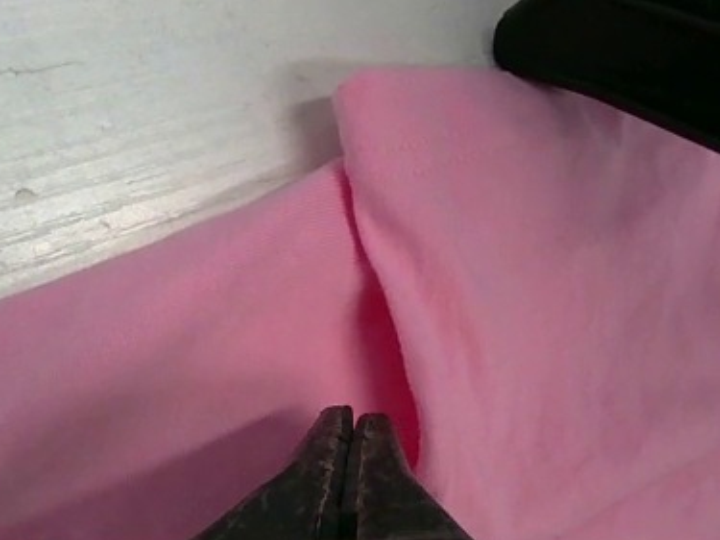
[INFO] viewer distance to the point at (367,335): 17 centimeters
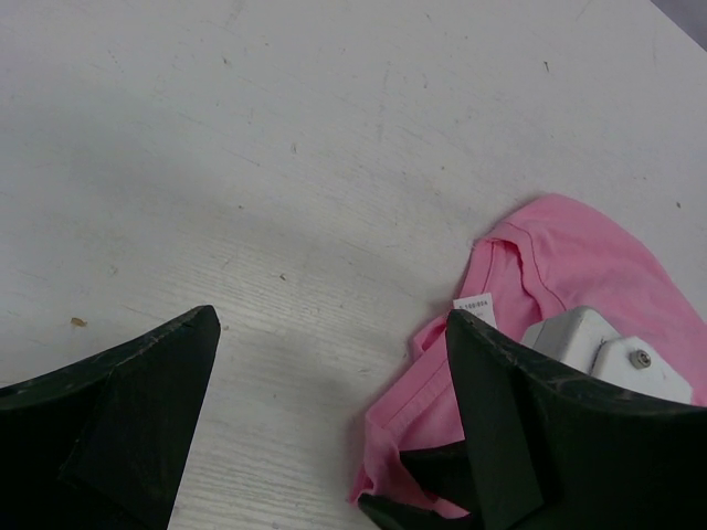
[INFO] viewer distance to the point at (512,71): 36 centimeters
